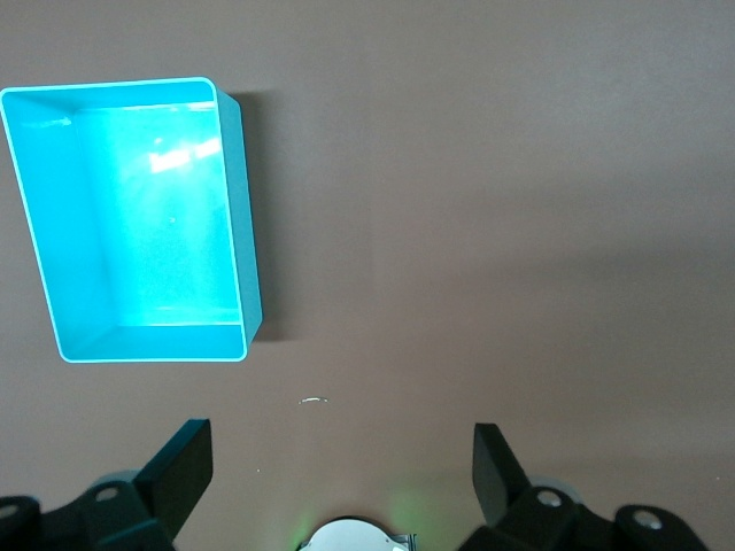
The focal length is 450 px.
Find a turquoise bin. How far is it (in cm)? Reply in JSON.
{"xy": [131, 171], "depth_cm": 58.7}
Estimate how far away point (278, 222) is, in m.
0.593
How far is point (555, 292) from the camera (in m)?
0.599
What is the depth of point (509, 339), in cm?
62.0
